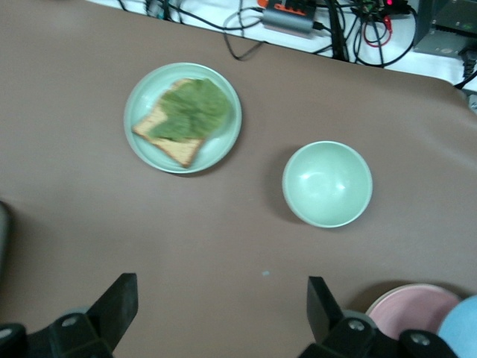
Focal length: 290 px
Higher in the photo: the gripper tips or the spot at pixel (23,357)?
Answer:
The gripper tips are higher in the photo.
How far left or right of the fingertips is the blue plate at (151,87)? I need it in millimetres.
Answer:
Approximately 148 mm to the left.
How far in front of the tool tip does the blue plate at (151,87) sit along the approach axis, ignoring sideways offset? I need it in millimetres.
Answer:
The blue plate at (151,87): 362 mm.
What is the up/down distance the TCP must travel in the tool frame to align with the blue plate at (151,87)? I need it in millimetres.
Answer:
Target offset 198 mm up.
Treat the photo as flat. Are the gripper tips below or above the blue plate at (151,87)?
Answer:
In the photo, the gripper tips are below the blue plate at (151,87).
